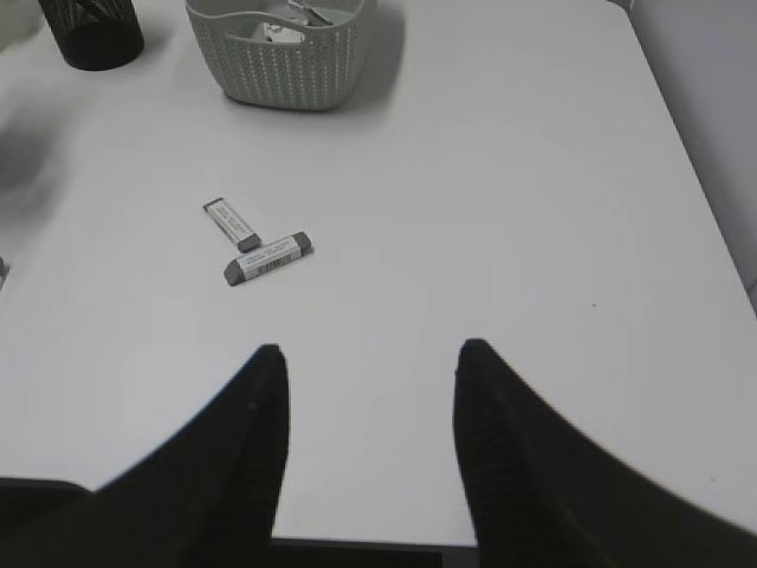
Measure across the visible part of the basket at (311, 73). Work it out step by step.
Real span ≈ 13.8 cm
Opposite edges: (204, 55), (366, 55)
Apparent span = 366 - 204 = 162 px
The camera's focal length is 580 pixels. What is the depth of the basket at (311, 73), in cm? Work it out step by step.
Depth = focal length × real span / apparent span = 580 × 13.8 / 162 = 49.4 cm
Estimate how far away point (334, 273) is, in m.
0.418
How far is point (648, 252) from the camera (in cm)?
43.8
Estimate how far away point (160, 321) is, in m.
0.390
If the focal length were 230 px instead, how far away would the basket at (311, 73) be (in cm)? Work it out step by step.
Depth = focal length × real span / apparent span = 230 × 13.8 / 162 = 19.6 cm
